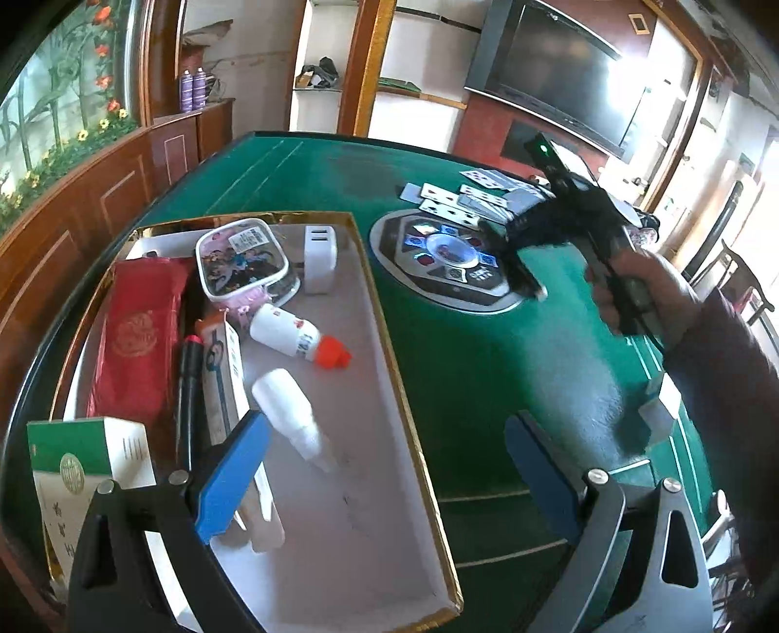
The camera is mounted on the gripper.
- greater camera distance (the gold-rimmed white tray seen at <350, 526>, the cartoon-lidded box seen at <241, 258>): cartoon-lidded box
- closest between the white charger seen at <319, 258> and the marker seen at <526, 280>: white charger
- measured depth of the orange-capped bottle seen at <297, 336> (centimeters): 18.7
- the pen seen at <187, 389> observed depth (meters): 0.144
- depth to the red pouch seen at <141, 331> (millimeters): 151
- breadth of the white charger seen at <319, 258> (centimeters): 2.5
